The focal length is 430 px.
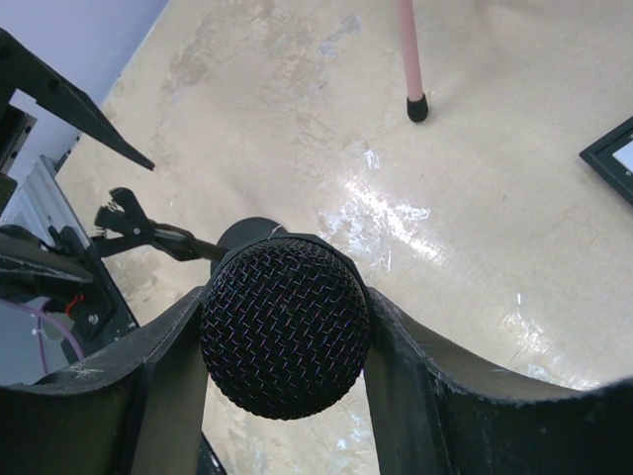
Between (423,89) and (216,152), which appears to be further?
(216,152)

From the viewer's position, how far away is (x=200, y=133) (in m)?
0.58

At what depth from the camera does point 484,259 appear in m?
0.38

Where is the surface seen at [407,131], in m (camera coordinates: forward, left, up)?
(0.436, -0.090, 0.106)

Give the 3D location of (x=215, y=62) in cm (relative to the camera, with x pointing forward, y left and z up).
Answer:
(60.1, 14.4, 24.7)

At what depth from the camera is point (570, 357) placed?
33.0cm

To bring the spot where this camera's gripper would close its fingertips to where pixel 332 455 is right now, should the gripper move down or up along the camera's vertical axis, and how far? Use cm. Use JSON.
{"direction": "down", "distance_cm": 17.3}

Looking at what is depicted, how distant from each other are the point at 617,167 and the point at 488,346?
0.542 feet

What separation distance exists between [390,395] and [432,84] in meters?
0.39

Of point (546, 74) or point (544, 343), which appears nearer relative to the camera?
point (544, 343)

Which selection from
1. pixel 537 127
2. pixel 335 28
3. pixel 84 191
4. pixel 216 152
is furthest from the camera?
pixel 84 191

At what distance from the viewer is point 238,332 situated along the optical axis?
0.11 m

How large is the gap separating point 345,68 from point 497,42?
0.518 feet

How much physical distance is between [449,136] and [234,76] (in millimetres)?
309

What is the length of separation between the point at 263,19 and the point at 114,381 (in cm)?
60.0

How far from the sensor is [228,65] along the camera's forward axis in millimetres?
586

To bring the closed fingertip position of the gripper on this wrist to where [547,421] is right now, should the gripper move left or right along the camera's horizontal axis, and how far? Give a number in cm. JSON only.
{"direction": "right", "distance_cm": 3.6}

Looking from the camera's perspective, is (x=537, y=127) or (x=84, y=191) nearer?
(x=537, y=127)

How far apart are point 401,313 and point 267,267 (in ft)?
0.12

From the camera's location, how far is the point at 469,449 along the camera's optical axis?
2.45 inches

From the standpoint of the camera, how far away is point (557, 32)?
0.39 m

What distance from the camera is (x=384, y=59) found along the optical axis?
47.1cm

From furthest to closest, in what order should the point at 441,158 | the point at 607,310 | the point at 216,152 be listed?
the point at 216,152 > the point at 441,158 > the point at 607,310

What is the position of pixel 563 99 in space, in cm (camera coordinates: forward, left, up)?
(37.6, -20.9, 11.7)

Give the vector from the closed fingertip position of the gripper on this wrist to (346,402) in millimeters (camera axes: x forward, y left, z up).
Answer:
(252, -38, -125)

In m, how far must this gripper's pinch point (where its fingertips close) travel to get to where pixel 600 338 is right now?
0.28

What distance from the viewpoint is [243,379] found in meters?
0.11
